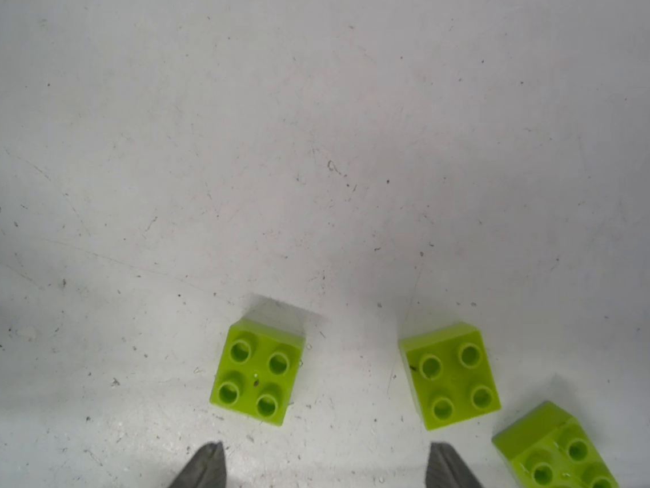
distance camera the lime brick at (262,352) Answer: Close to 15.5 cm.
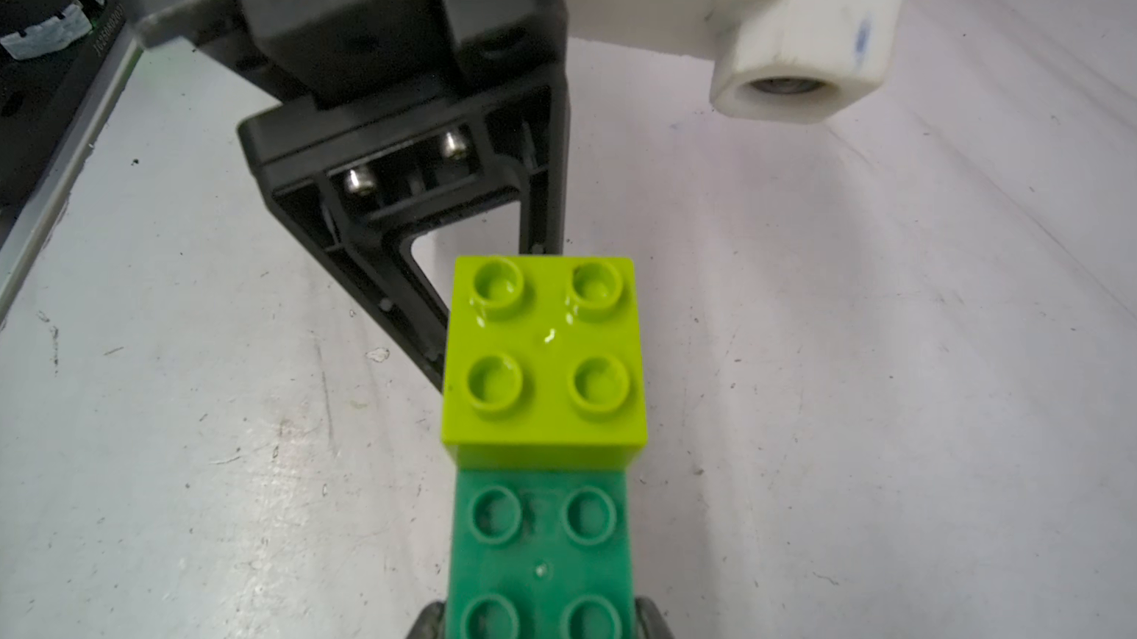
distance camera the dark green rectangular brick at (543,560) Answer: Close to 7.8 cm.
